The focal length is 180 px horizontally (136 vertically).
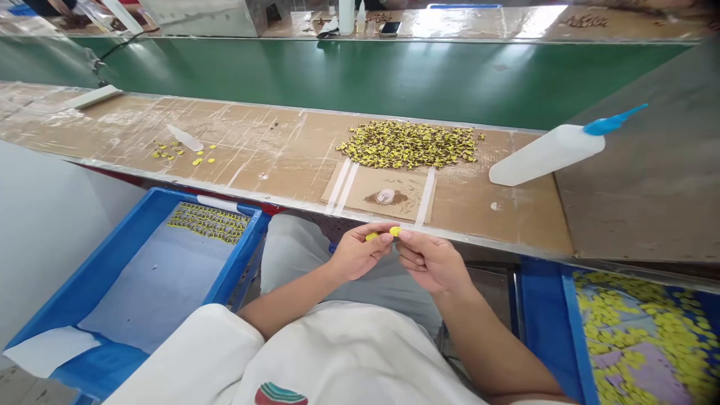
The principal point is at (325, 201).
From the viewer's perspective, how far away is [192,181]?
18.90 inches

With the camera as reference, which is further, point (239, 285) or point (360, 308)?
point (239, 285)

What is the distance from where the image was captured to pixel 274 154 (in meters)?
0.497

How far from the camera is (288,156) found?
1.597 feet

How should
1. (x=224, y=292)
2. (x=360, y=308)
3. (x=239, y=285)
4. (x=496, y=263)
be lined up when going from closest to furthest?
(x=360, y=308)
(x=224, y=292)
(x=239, y=285)
(x=496, y=263)

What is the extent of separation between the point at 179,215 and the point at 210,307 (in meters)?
0.602

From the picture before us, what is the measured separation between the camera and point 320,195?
42.1cm

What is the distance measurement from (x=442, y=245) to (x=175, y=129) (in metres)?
0.681

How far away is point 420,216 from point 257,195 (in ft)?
1.259

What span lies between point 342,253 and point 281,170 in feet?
1.061

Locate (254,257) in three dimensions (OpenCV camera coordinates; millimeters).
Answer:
(-241, 250, 597)

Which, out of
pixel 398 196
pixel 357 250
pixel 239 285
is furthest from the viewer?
pixel 239 285

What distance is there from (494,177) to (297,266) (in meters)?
0.531

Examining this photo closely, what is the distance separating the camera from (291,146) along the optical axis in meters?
0.506

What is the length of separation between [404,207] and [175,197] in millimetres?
816

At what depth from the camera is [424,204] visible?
0.388m

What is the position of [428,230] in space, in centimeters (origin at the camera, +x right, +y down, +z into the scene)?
(21.2, 8.0, 36.3)

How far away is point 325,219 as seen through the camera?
3.526 ft

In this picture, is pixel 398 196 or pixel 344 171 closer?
pixel 398 196

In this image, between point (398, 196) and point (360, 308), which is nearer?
point (360, 308)

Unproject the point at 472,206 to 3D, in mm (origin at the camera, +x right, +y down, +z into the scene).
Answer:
(318, 16, 380)

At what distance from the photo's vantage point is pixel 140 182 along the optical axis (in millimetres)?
1524

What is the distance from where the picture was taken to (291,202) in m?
0.425
